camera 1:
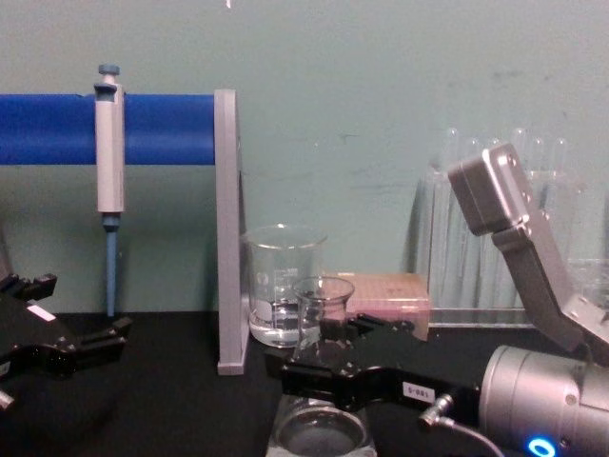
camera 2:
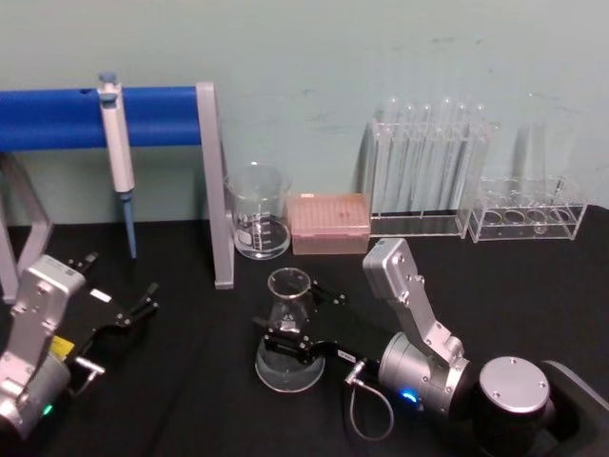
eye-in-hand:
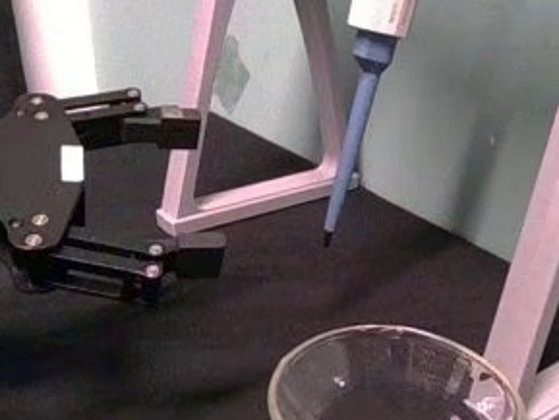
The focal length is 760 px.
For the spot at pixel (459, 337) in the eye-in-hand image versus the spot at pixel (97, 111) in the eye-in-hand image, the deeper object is the spot at pixel (459, 337) in the eye-in-hand image.
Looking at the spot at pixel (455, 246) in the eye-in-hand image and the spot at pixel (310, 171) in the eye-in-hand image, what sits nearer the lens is the spot at pixel (455, 246) in the eye-in-hand image.
